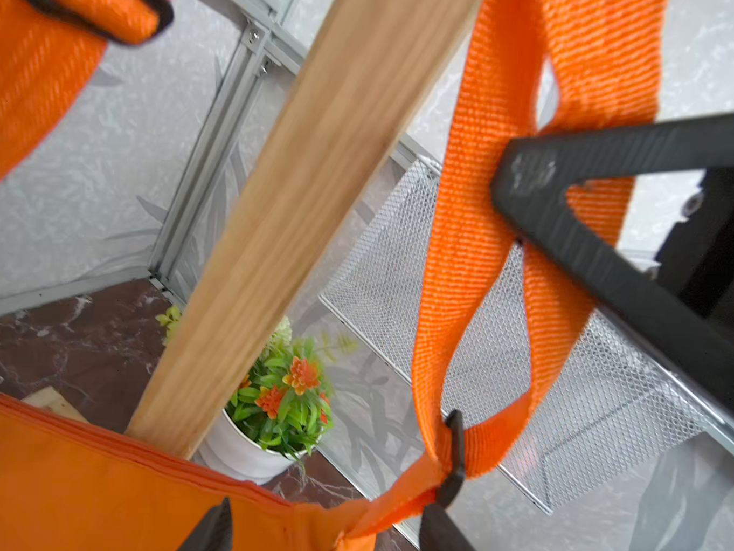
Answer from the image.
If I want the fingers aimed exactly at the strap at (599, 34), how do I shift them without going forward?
Right 2.3 in / up 4.1 in.
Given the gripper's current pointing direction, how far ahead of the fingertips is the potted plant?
7.6 in.
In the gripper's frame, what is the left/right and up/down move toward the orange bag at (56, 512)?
Left 6.7 in / down 4.6 in.
